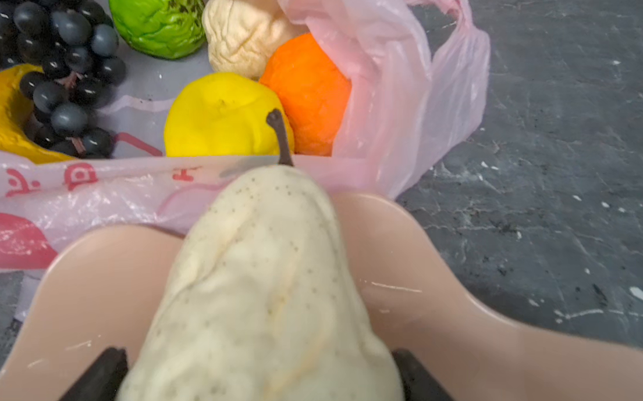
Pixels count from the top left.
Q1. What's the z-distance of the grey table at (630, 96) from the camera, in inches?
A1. It's 11.6 inches away.

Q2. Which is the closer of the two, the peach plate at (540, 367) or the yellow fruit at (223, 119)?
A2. The peach plate is closer.

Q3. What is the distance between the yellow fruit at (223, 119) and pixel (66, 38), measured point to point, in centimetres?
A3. 12.8 centimetres or so.

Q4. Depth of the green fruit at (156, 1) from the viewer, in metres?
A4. Around 0.223 metres.

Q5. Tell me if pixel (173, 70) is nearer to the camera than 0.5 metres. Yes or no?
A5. yes

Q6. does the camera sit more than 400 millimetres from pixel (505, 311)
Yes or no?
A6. no

